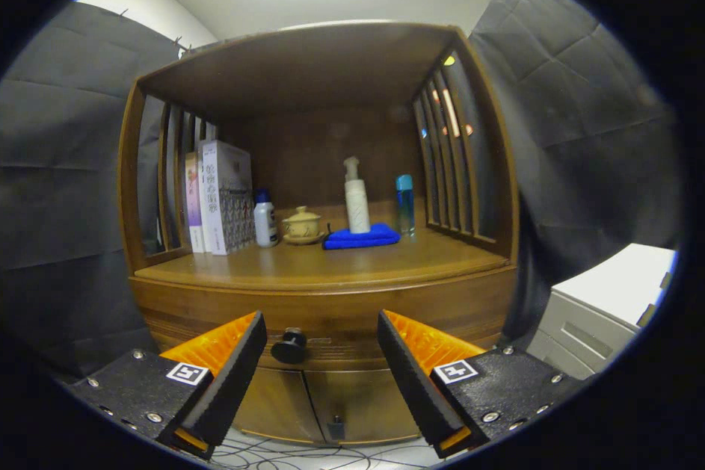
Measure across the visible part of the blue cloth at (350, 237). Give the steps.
Real span ≈ 13.1 cm
Edges: (324, 241), (396, 232)
Apparent span = √((396 - 324)² + (241 - 232)²) = 73 px
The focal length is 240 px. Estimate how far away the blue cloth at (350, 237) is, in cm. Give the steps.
Distance = focal length × real span / apparent span = 240 × 13.1 / 73 = 43.1 cm
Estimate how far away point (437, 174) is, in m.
0.473
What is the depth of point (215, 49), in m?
0.258
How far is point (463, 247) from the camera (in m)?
0.333
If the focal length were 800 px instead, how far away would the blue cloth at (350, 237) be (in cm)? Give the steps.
Distance = focal length × real span / apparent span = 800 × 13.1 / 73 = 143.6 cm
